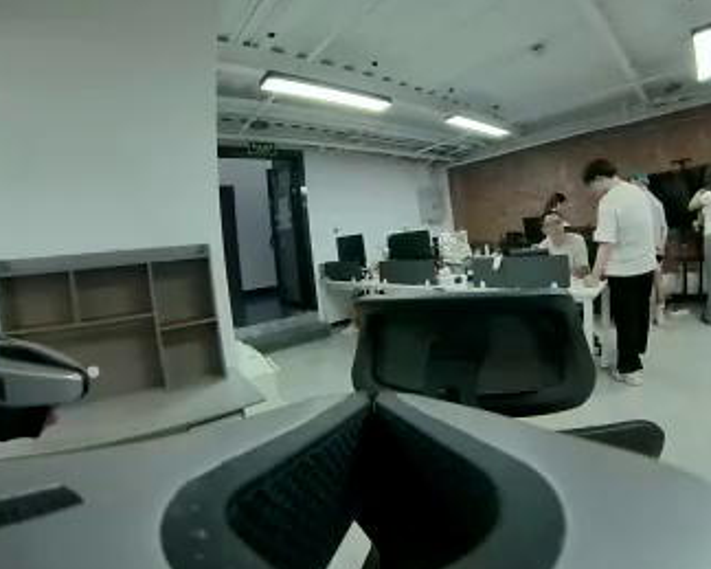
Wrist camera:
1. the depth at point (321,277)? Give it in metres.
4.775m
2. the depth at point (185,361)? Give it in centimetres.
142.7cm
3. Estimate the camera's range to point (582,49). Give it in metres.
2.382m
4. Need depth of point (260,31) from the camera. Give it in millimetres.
2110mm
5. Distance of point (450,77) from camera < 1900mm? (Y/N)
N
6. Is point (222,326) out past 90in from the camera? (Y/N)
N
